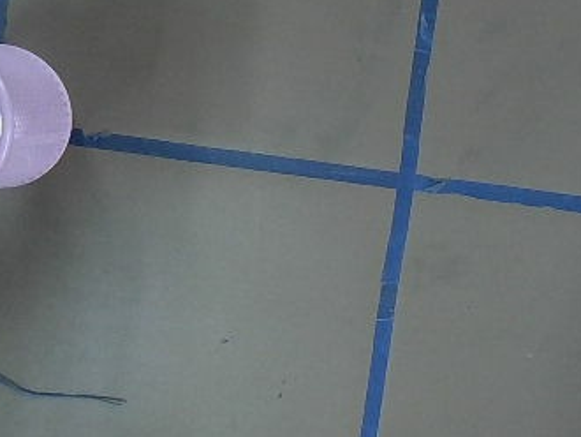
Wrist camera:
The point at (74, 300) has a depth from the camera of 50.6 cm.
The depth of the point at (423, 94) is 47.5 cm.
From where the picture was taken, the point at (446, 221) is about 48.4 cm away.
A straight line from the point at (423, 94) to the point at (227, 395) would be 21.7 cm long.
